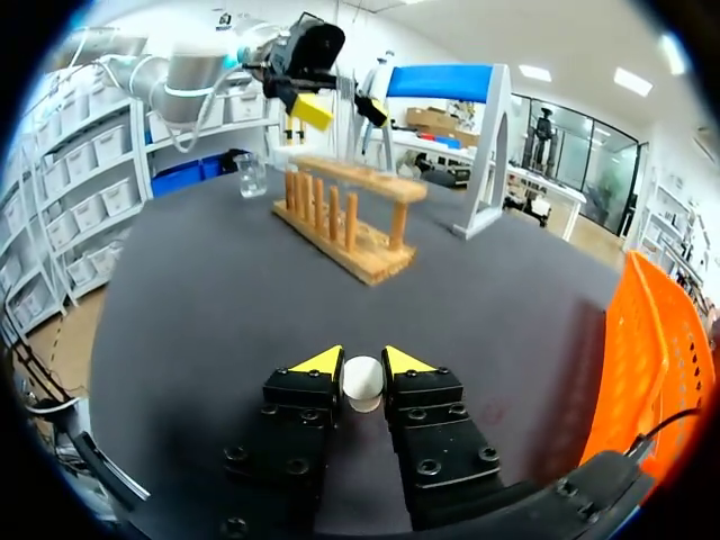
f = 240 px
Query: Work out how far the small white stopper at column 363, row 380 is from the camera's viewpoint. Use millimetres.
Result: 100 millimetres
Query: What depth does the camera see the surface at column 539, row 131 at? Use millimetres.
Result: 2012 millimetres
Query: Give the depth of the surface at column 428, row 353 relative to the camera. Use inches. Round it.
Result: 6 inches
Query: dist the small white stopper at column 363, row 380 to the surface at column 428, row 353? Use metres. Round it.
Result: 0.08 metres
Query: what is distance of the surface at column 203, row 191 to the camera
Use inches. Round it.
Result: 20 inches
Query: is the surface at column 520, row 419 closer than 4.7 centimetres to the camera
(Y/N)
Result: N
